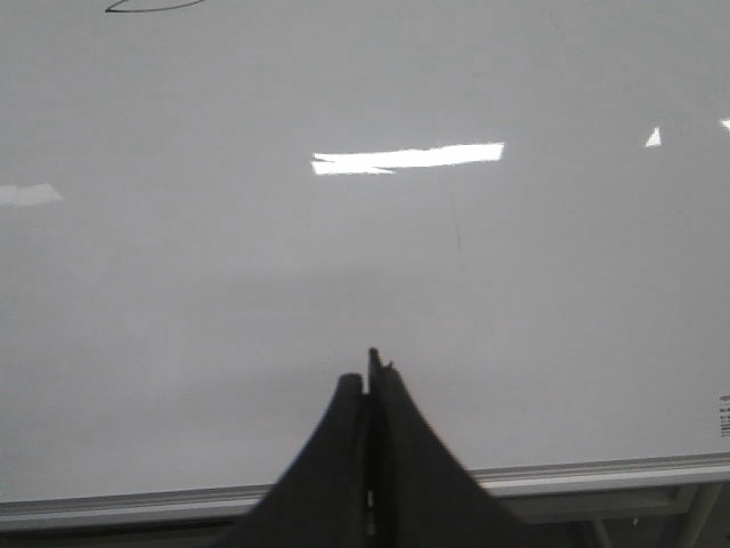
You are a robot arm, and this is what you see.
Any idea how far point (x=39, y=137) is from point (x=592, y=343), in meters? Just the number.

0.359

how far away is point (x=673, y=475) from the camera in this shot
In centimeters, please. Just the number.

35.2

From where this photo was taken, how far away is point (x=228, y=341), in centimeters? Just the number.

35.2

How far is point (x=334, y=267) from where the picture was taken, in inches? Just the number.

13.6

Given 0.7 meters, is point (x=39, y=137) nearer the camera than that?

yes

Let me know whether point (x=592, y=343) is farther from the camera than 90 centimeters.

no

